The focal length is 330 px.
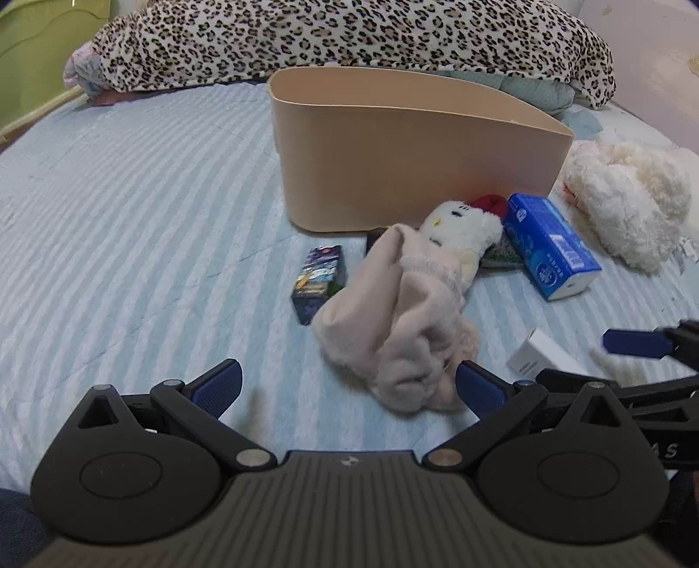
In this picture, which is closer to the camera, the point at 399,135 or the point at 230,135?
the point at 399,135

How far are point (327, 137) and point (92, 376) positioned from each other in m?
0.229

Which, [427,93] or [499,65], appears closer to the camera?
[427,93]

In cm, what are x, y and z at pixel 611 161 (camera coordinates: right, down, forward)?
(33.5, -15.9, 29.7)

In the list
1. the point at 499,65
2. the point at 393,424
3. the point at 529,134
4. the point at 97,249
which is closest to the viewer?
the point at 393,424

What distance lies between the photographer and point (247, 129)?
1.393ft

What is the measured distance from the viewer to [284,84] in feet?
0.997

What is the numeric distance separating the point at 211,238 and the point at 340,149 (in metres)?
0.134

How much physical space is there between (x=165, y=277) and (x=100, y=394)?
0.566 feet

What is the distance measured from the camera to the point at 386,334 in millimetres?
141

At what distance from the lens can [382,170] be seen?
22.9cm

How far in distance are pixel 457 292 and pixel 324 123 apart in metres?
0.138

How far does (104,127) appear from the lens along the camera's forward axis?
0.468 metres

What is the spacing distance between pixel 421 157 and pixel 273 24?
0.599 metres

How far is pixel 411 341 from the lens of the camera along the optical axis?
5.13 inches

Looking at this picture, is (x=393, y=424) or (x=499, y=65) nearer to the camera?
(x=393, y=424)

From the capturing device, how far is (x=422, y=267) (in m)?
0.137

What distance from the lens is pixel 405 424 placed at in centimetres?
17.0

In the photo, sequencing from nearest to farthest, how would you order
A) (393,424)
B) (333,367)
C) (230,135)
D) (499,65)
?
(393,424), (333,367), (230,135), (499,65)

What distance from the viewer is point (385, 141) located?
21.0 centimetres

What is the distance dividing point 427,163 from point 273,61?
589 millimetres

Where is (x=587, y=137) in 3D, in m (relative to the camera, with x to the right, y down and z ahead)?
(0.580, -0.362, 0.585)

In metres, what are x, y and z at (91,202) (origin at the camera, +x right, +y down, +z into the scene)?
(-0.309, -0.098, 0.288)
